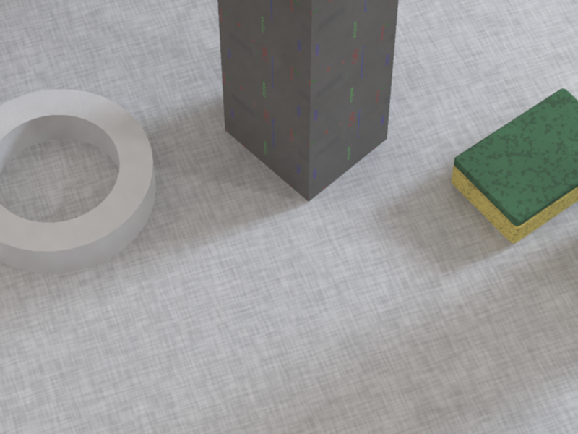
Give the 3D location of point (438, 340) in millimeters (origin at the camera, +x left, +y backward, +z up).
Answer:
(-83, -900, -68)

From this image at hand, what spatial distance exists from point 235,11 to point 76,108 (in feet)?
0.455

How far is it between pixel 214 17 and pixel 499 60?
0.597 ft

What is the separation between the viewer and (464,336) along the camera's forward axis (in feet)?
2.957

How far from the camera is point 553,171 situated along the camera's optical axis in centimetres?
93.2

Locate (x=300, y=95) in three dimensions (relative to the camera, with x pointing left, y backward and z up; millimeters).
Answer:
(-6, -875, 65)

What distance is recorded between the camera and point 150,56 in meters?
1.011

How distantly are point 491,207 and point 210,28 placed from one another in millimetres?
222

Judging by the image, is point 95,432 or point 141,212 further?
point 141,212

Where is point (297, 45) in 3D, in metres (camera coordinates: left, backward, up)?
(-0.004, -0.842, 0.089)

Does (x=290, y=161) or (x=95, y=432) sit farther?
(x=290, y=161)

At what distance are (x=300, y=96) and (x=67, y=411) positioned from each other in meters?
0.212

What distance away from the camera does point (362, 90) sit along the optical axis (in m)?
0.908

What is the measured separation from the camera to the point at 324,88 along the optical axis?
0.872 m

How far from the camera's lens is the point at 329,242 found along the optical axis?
3.069 ft

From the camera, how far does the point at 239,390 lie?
88.3 centimetres

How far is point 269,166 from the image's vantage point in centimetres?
96.1

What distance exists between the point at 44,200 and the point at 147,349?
119 mm

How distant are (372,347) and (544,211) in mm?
128

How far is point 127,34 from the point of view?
102.1cm
